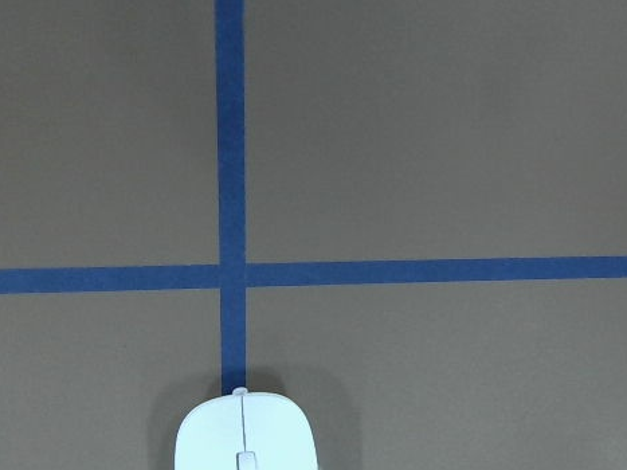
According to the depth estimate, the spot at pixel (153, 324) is 247 mm from the camera.
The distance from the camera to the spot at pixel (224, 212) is 238 mm.
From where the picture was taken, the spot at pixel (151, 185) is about 232 mm away.
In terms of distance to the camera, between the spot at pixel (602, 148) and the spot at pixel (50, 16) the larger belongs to the spot at pixel (602, 148).
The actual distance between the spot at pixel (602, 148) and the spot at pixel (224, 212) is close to 153 mm.
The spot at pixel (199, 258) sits 242 mm from the camera.
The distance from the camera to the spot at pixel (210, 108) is 226 mm.
